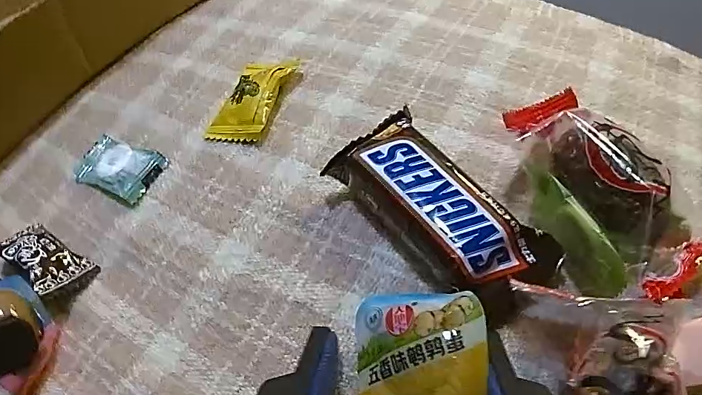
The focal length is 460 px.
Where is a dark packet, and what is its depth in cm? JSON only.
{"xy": [431, 209], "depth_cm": 13.1}
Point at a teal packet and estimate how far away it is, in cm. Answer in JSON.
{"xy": [118, 168], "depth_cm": 16.3}
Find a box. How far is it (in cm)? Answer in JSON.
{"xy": [72, 7], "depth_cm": 16.8}
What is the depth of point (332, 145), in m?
0.171
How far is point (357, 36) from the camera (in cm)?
21.1
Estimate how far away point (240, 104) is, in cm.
17.6
